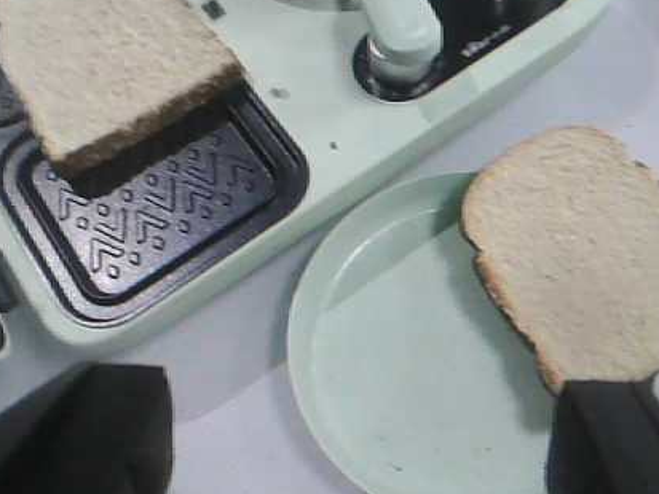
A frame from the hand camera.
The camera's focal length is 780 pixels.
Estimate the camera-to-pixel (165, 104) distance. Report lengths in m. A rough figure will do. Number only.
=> 0.40
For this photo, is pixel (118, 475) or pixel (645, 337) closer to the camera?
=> pixel (118, 475)
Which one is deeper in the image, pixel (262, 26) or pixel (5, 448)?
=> pixel (262, 26)
